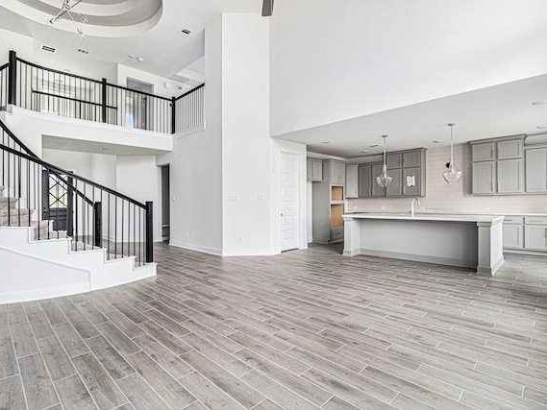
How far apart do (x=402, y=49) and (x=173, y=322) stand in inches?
184

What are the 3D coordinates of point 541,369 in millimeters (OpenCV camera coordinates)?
(1869, 1145, 2008)

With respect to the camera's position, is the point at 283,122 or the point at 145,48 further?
the point at 145,48

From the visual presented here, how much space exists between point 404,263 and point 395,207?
149 inches

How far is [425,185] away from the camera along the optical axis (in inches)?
322

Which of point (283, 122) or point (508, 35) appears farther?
point (283, 122)

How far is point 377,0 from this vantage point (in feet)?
14.7

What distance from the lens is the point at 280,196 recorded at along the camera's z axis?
22.1 feet

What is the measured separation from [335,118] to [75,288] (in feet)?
15.3

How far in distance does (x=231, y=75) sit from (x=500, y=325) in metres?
6.24

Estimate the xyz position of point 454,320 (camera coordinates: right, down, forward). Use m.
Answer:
(1.78, 1.13, 2.86)

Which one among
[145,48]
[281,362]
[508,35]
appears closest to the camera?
[281,362]

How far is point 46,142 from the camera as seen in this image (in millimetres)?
6792

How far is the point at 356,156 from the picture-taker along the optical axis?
930 cm

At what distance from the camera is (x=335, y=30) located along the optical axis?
5093 mm

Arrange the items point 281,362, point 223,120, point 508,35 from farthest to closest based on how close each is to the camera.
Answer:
1. point 223,120
2. point 508,35
3. point 281,362

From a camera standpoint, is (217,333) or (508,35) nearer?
(217,333)

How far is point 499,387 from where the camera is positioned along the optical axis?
1817 millimetres

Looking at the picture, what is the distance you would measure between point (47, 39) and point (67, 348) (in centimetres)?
831

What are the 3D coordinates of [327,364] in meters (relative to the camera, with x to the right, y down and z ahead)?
(0.39, 1.14, 2.11)

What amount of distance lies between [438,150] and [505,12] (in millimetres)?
5005

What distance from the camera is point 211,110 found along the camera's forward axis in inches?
265

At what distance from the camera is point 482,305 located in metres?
3.25
